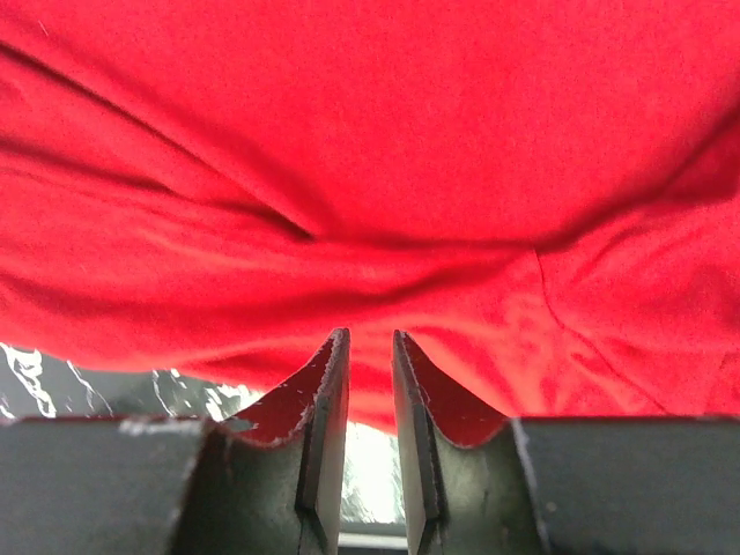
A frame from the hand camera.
I'd like the distance from the camera to the surface at <97, 147>. I need it in centimeters. Just the number. 19.5
How far is the shared red t-shirt at <370, 139> from where the picture was taken (centimeters)? Just the number. 17.9
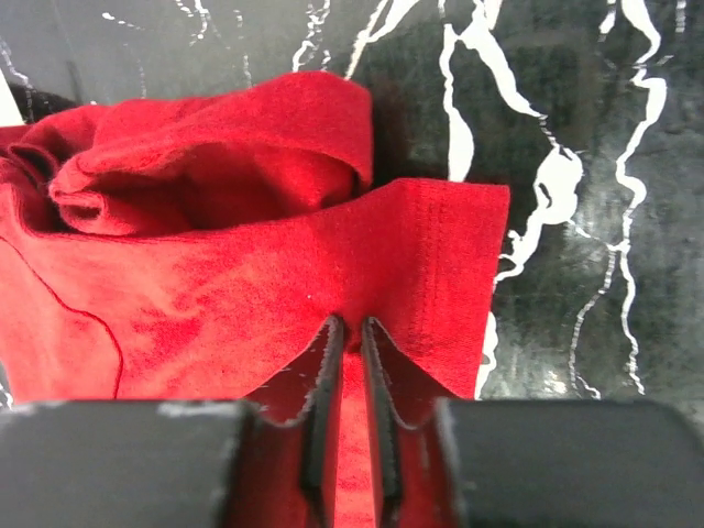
I'd like the distance from the camera to the red cloth at <219, 275>. I need it in centimeters. Just the number. 13.0
How far is the surface at <156, 230> from where the picture was taken (centimeters)? Just the number. 12.8
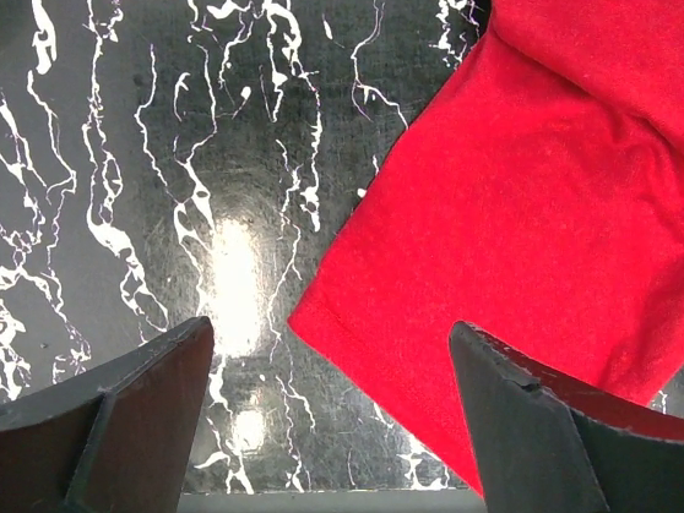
I'd like the distance from the camera to the glossy black worktop at <91, 158>. I need it in centimeters. Just the number. 29.0
How far is the surface at <95, 218> from where the picture was taken (centimeters)? Just the number. 29.4
